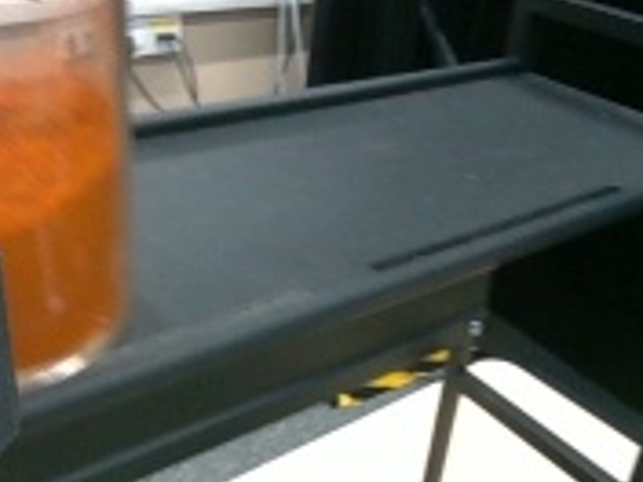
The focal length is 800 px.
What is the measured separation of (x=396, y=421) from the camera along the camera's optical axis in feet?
2.030

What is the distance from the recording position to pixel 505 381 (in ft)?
2.356

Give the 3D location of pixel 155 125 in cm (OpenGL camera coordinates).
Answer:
(-6.6, 4.6, -31.4)

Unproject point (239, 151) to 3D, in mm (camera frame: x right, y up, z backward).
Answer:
(-32, 35, -311)

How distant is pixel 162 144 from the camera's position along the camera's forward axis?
0.309 m

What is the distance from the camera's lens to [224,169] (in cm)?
29.3

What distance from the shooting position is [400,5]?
1.111 metres

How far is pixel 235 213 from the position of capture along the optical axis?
0.862ft

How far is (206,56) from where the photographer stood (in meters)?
1.694

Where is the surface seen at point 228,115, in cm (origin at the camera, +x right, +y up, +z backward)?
(-3.9, 5.3, -33.5)

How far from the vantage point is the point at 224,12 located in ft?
5.494

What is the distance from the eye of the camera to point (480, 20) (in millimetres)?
1212
